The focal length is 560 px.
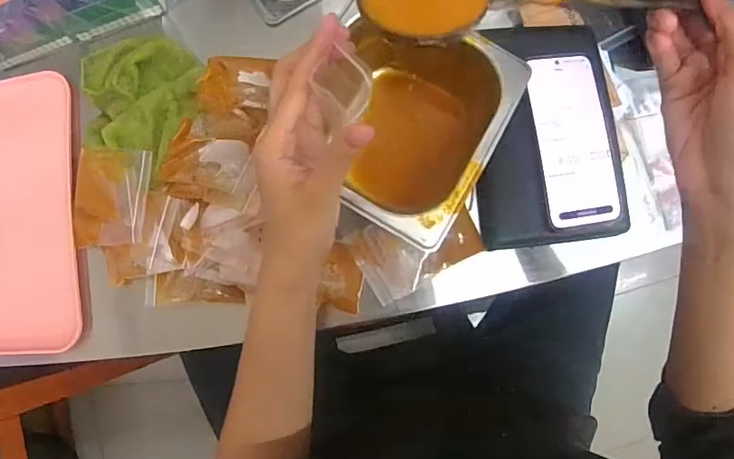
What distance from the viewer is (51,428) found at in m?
1.137

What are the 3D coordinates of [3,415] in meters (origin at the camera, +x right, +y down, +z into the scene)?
(-0.426, 0.239, 0.539)

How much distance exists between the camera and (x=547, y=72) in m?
0.492

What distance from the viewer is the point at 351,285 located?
1.647 ft

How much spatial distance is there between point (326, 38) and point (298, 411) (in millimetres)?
267

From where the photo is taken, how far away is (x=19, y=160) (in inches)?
19.97

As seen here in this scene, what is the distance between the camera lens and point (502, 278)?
0.703 meters

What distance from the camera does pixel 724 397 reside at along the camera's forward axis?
30.9 cm

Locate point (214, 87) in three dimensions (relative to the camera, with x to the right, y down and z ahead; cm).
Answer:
(-14.7, -13.7, 51.1)

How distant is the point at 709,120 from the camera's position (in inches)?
10.03

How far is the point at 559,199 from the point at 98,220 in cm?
43.5

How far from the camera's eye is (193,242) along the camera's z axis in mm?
492

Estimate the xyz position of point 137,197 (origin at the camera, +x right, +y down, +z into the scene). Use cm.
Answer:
(-21.2, -2.7, 48.4)

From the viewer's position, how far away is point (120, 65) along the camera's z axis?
52.0cm
